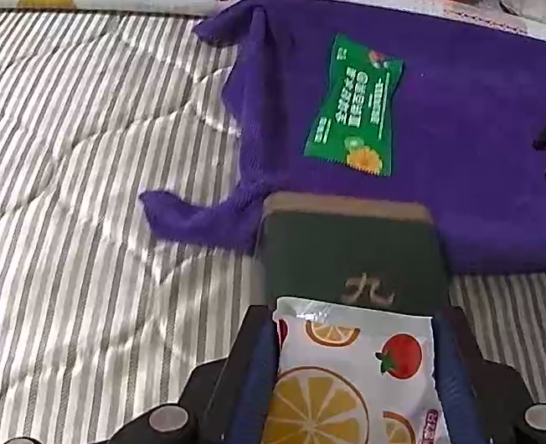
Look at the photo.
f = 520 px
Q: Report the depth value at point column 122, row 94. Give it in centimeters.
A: 33.3 cm.
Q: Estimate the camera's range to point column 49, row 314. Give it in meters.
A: 0.241 m.
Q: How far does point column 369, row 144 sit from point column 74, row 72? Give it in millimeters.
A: 215 mm.
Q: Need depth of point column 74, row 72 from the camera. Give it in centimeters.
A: 34.1 cm.
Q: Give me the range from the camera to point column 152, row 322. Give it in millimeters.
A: 247 mm.
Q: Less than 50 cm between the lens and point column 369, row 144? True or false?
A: True.
